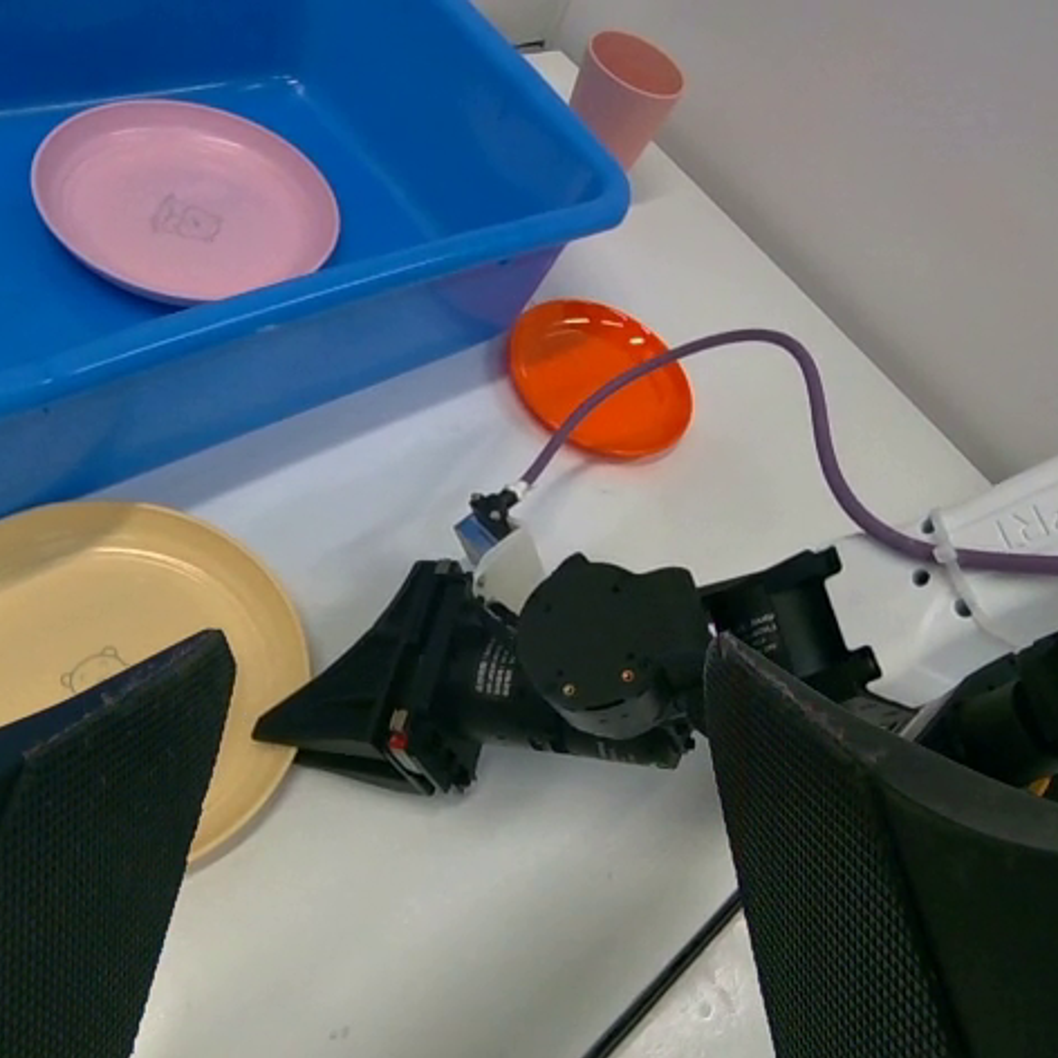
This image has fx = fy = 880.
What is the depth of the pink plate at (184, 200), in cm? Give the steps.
True size ≈ 19.8 cm
Opposite edges: (31, 180), (339, 228)
Size in pixels = √((339 − 31)² + (228 − 180)²) = 312 px
Distance = focal length × true size / size in pixels = 880 × 19.8 / 312 = 55.8 cm
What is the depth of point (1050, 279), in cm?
71.3
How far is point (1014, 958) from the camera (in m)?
0.060
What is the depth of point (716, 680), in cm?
14.1
